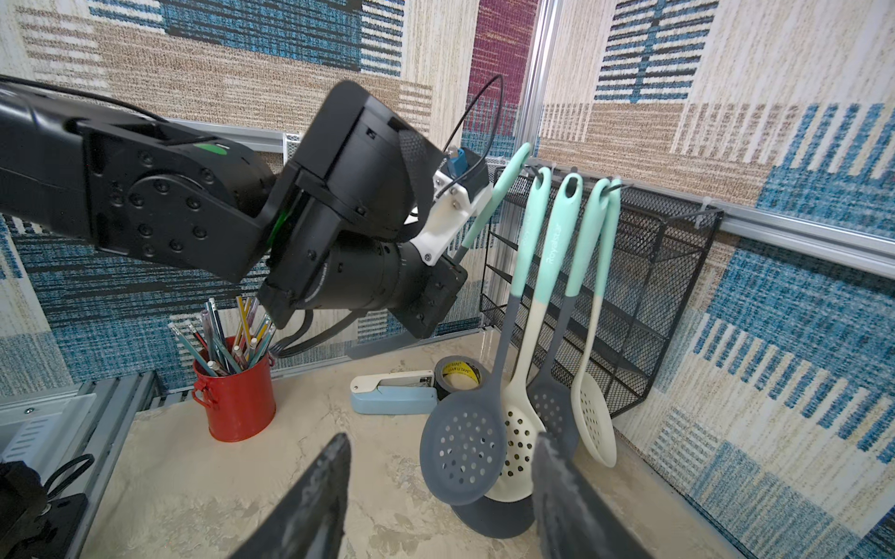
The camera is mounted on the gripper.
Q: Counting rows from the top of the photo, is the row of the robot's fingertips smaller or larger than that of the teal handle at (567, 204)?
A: larger
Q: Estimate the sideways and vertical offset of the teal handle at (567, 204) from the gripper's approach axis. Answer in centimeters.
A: right: 10.1cm and up: 2.1cm
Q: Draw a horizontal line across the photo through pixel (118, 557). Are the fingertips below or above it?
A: above
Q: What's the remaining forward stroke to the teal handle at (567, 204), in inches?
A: 7.7in
